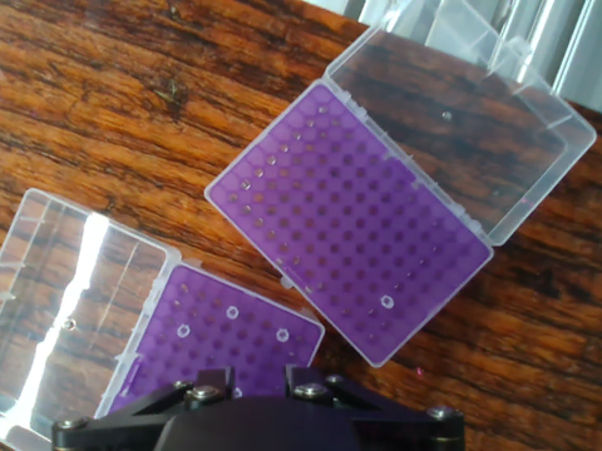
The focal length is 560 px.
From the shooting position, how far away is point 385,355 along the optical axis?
278mm

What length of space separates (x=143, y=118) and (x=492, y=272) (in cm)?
21.5

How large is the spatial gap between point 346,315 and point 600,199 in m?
0.17

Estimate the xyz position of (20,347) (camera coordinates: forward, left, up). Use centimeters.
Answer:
(31.1, 15.7, -6.8)

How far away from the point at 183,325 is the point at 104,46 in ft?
0.54

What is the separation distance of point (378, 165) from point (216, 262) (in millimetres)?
107

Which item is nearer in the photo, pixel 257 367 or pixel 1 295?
pixel 257 367

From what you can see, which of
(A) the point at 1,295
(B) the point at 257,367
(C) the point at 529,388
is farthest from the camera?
(C) the point at 529,388

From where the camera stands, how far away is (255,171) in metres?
0.28

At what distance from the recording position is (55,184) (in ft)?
1.02

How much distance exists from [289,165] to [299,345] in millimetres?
88

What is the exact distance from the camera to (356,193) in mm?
279

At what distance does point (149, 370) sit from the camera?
273 millimetres

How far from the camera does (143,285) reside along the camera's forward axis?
31.4 cm

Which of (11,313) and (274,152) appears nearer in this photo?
(274,152)

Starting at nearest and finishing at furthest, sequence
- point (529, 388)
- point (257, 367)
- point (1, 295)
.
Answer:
point (257, 367), point (1, 295), point (529, 388)

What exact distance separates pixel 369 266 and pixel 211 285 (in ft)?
0.26

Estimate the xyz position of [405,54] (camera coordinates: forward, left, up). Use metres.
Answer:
(0.322, -0.059, 0.096)

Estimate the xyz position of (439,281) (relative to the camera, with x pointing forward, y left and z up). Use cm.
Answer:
(28.1, -6.7, -2.7)

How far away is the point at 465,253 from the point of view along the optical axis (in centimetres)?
28.1

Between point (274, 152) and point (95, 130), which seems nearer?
point (274, 152)

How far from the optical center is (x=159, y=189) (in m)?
0.32

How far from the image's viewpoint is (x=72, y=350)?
31.2 centimetres
